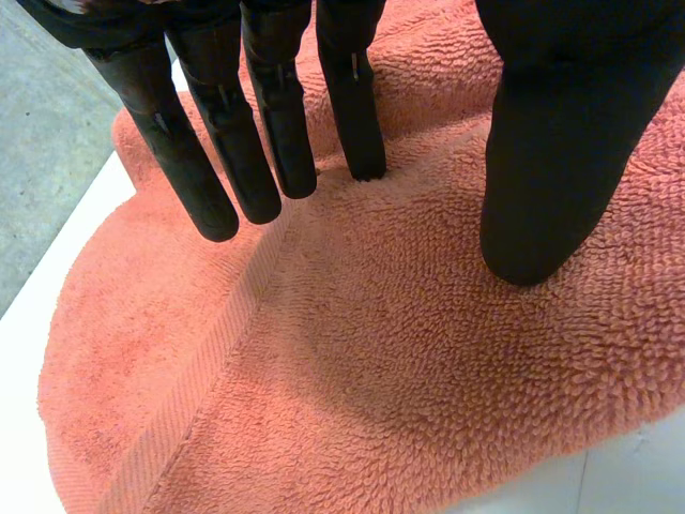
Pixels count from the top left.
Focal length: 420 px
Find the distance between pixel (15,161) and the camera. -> It's 17.6 inches away.
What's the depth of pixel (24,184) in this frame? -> Roughly 17.9 inches.
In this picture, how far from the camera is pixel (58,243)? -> The camera is 18.2 inches from pixel (58,243).
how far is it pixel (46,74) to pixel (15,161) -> Straight line: 4.1 inches.
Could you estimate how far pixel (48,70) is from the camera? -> 18.3 inches.
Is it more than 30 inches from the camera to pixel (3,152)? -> No
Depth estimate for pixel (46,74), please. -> I'd estimate 18.2 inches.
